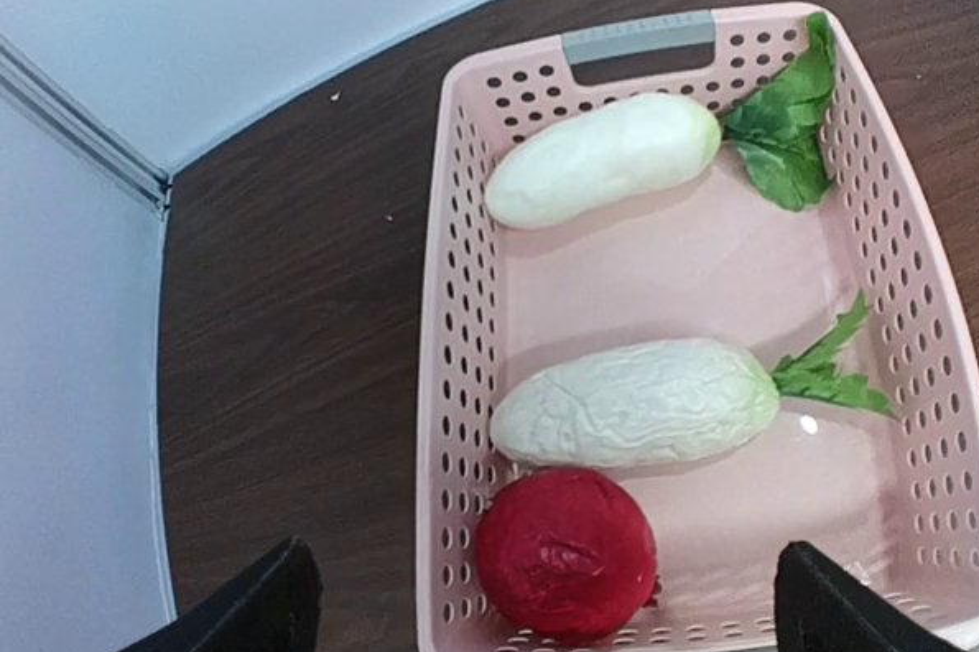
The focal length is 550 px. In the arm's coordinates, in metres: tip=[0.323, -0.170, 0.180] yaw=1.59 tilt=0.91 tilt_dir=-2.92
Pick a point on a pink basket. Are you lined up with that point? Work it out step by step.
Pink basket: pixel (700, 259)
Spot straight below the gripper: (615, 565)
Gap right in the image ~ 0.044 m
Gap up in the image ~ 0.150 m
Image right, in the arm's axes = (cos(yaw), sin(yaw)) = (cos(1.59), sin(1.59)) = (-0.019, 1.000)
Image up, in the arm's axes = (-sin(yaw), cos(yaw)) = (-1.000, -0.019)
Move = gap right * image right + gap up * image up = 0.044 * (-0.019, 1.000) + 0.150 * (-1.000, -0.019) = (-0.151, 0.041) m
Goal = tip + move = (0.323, -0.170) + (-0.151, 0.041) = (0.172, -0.129) m
Distance to move = sqrt((-0.151)**2 + 0.041**2) = 0.156 m
Lined up (within 0.02 m)? 0.156 >= 0.02, so no
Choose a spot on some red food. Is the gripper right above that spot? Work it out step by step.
Red food: pixel (565, 540)
Spot straight below the gripper: (615, 565)
Gap right in the image ~ -0.016 m
Gap up in the image ~ 0.009 m
Image right, in the arm's axes = (cos(yaw), sin(yaw)) = (cos(1.59), sin(1.59)) = (-0.019, 1.000)
Image up, in the arm's axes = (-sin(yaw), cos(yaw)) = (-1.000, -0.019)
Move = gap right * image right + gap up * image up = -0.016 * (-0.019, 1.000) + 0.009 * (-1.000, -0.019) = (-0.009, -0.016) m
Goal = tip + move = (0.323, -0.170) + (-0.009, -0.016) = (0.314, -0.186) m
Distance to move = sqrt((-0.009)**2 + (-0.016)**2) = 0.018 m
Lined up (within 0.02 m)? 0.018 < 0.02, so yes
